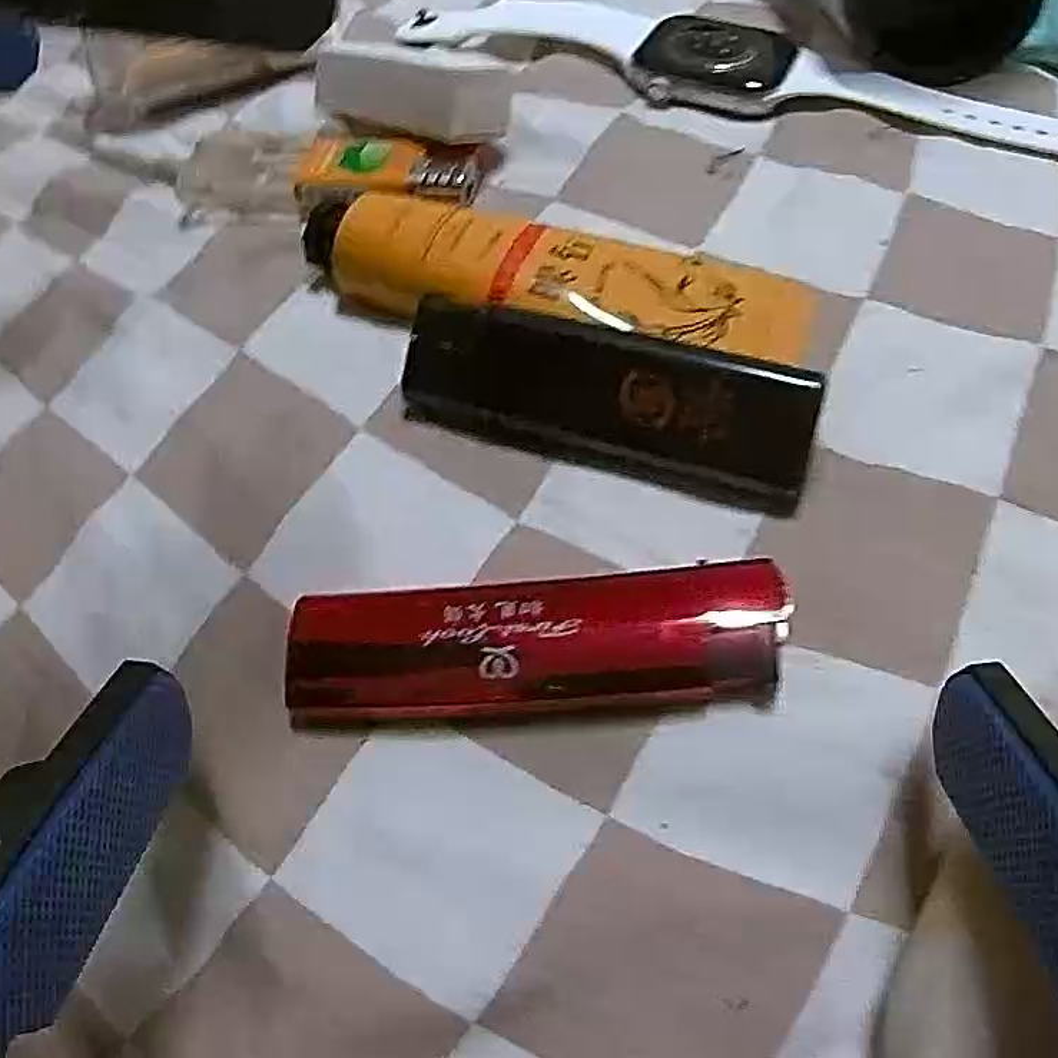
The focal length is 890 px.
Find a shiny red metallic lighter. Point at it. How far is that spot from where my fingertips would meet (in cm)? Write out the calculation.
Where the fingertips would meet: pixel (574, 659), depth ≈ 12.9 cm
Shiny red metallic lighter: pixel (657, 636), depth ≈ 13.0 cm
Ahead = object depth - fingertip depth = 13.0 - 12.9 = 0.1 cm
Right of the fingertips ≈ 1.3 cm
Down from the fingertips ≈ -0.3 cm
Distance = √(ahead² + right² + down²) = √(0.1² + 1.3² + (-0.3)²) = 1.3 cm
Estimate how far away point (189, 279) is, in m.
0.210
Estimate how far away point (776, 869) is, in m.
0.114
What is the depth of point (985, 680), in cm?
10.2
